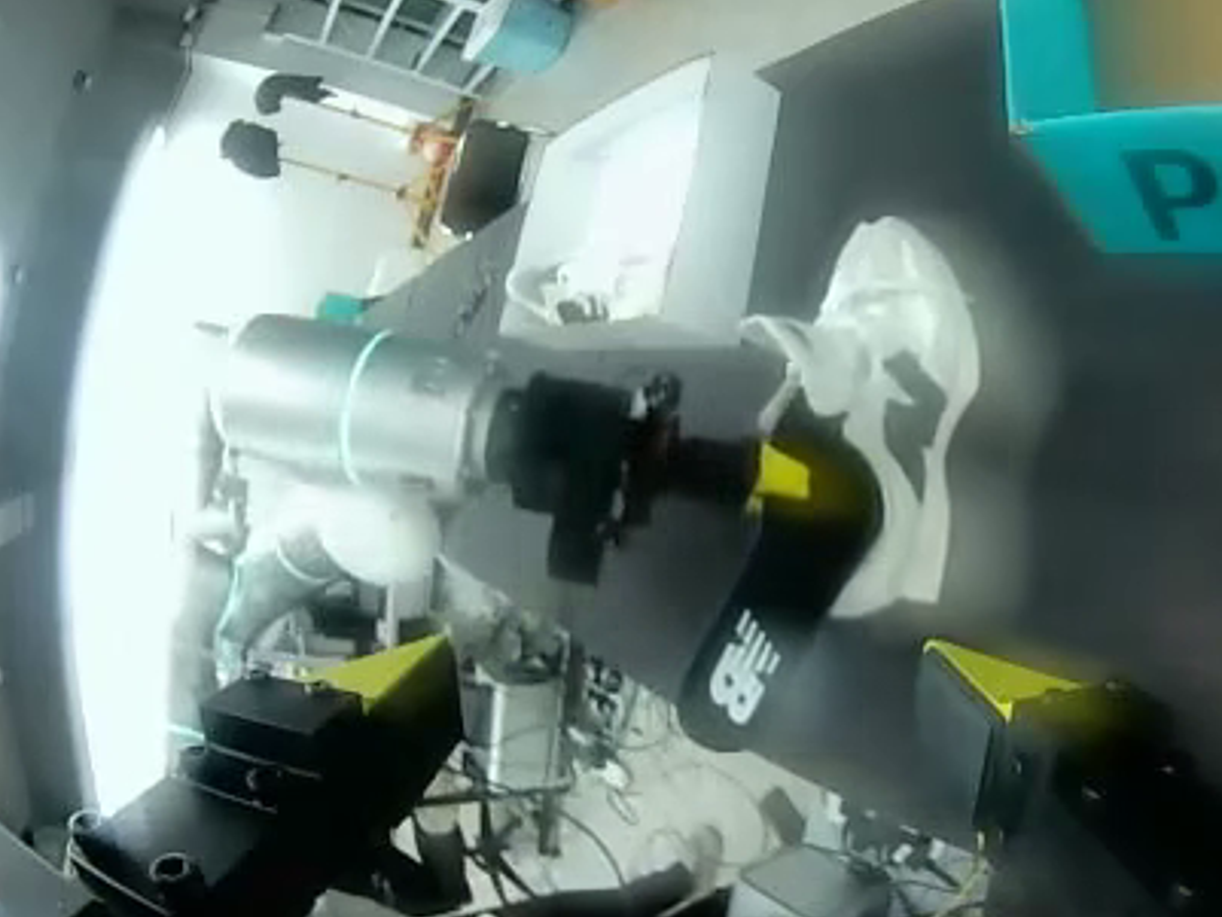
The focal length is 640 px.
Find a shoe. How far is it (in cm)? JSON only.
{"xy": [888, 351], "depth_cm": 41.0}
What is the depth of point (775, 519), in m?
0.382
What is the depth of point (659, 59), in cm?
239.0
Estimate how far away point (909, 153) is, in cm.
49.2
